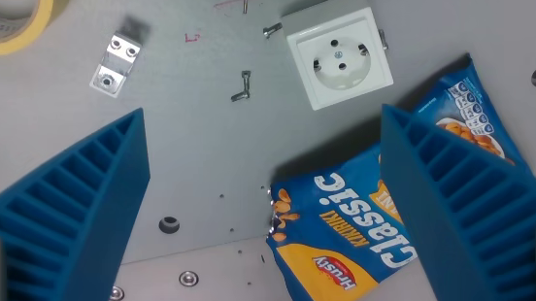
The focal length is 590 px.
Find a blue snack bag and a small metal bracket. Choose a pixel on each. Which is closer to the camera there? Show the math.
Blue snack bag: pixel (372, 228), depth ≈ 48.0 cm
Small metal bracket: pixel (117, 63), depth ≈ 43.6 cm
Depths: 43.6 < 48.0
Answer: small metal bracket
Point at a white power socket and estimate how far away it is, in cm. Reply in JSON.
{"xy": [339, 59], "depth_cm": 42.9}
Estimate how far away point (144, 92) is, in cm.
47.3
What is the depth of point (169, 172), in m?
0.503
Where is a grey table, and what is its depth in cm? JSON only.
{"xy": [186, 160], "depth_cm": 49.9}
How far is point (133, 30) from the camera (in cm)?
45.1
